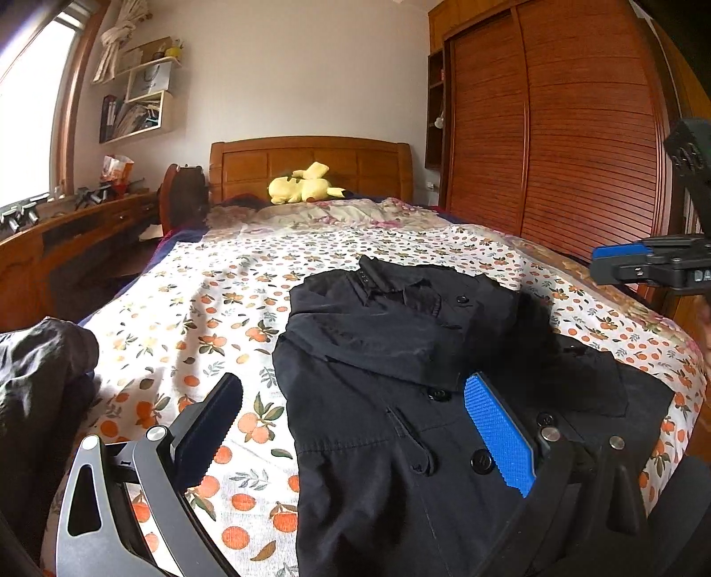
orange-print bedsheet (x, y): (200,319)
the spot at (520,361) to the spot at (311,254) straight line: 665 mm
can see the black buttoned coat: 1
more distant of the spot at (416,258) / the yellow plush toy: the yellow plush toy
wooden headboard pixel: (311,155)
